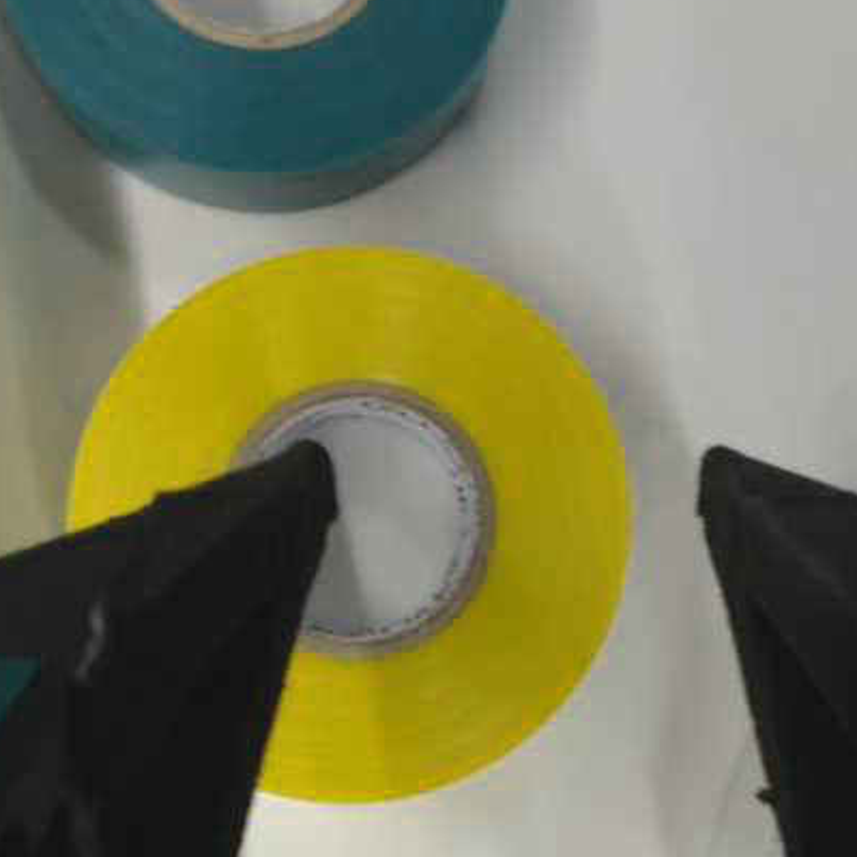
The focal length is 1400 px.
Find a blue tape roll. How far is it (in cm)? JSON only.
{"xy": [228, 123], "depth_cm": 19.4}
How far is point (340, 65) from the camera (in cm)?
19.8
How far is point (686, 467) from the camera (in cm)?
21.7
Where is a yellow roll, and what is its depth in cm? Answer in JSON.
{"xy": [391, 724], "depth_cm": 18.5}
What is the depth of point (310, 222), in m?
0.21
